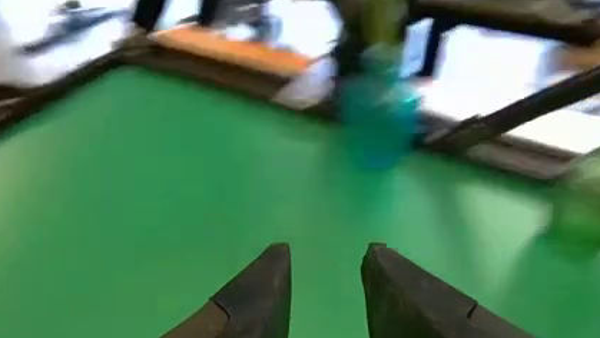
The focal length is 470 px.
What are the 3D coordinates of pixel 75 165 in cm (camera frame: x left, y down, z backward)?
(25.7, -0.4, -51.5)

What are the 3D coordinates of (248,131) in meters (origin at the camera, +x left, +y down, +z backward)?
(0.066, -0.047, -0.586)

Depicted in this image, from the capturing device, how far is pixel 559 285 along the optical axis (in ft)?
1.352

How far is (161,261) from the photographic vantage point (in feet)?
1.341

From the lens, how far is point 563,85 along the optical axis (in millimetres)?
466

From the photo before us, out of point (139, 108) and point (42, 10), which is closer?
point (139, 108)

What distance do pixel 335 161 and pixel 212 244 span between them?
0.186 m

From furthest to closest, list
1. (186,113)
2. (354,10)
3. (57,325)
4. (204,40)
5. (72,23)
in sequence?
(72,23)
(204,40)
(186,113)
(354,10)
(57,325)

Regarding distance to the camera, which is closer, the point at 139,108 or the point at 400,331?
the point at 400,331

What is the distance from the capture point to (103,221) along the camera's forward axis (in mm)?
445

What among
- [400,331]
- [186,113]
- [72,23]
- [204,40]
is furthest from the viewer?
[72,23]

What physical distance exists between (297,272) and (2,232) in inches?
11.23

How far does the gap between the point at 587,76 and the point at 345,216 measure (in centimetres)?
26.3

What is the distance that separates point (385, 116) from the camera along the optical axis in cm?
48.9

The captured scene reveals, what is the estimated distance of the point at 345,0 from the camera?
491mm

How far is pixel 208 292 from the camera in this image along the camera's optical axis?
1.260ft

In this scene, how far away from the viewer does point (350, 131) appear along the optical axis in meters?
0.523

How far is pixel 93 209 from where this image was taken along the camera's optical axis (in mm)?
458

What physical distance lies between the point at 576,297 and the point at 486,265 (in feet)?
0.246

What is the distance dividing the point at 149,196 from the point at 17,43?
2.949 metres

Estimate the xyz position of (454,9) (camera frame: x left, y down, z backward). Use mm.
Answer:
(-271, -281, -843)

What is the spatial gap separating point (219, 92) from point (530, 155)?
1.344 ft

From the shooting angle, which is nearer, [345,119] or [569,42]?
[345,119]
